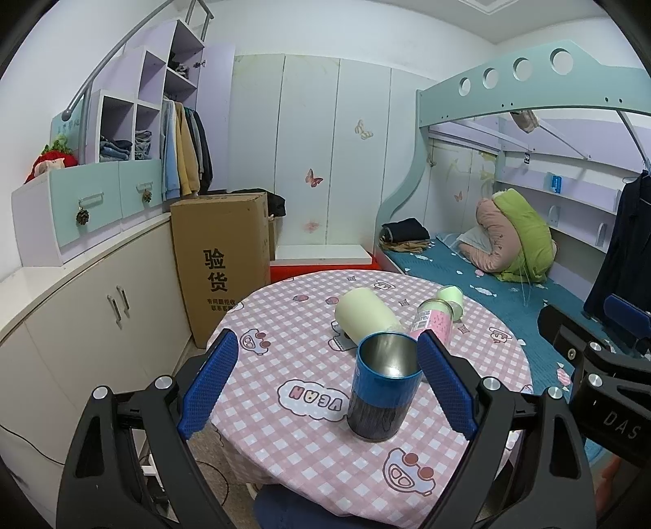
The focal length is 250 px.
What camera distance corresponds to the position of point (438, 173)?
180.6cm

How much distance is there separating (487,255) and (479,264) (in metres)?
0.082

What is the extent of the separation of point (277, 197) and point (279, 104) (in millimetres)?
699

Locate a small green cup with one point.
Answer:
(450, 298)

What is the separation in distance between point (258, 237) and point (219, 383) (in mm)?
1082

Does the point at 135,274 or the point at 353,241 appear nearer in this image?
the point at 135,274

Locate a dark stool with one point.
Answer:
(309, 511)

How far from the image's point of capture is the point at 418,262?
153.6 centimetres

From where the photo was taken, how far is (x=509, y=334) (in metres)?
0.393

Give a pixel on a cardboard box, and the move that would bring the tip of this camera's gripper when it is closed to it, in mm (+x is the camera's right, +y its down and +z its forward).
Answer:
(221,264), offset (-499, -39, 1007)

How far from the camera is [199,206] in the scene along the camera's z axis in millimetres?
1014

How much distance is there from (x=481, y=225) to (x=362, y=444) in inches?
70.18

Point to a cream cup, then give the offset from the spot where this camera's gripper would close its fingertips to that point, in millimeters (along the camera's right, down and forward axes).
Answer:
(366, 315), offset (60, 38, 230)

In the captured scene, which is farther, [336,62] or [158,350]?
[336,62]

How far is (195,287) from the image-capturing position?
117.2 cm

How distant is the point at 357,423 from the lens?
0.223 meters

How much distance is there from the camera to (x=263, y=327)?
42.9cm

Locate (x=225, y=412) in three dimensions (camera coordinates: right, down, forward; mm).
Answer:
(-123, 180, 251)

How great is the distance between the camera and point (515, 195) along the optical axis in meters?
1.356

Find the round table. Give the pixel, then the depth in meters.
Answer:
(309, 444), 0.223 meters

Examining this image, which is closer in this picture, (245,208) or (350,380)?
(350,380)

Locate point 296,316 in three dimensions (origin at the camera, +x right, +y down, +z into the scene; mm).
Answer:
(-56, 97, 465)
